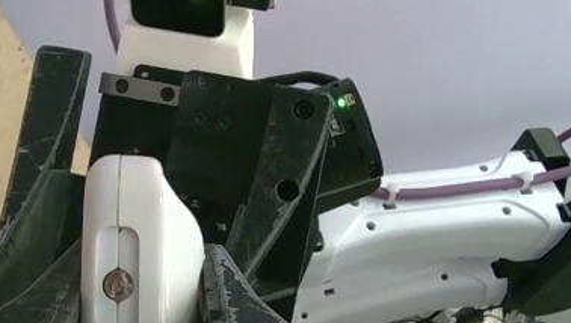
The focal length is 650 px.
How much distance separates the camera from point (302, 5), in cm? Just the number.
72.4
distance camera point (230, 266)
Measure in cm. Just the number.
12.5
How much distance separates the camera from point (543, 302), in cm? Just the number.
49.8
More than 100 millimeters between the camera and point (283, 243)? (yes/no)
yes
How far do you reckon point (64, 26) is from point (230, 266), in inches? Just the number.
25.9
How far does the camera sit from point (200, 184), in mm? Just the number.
255
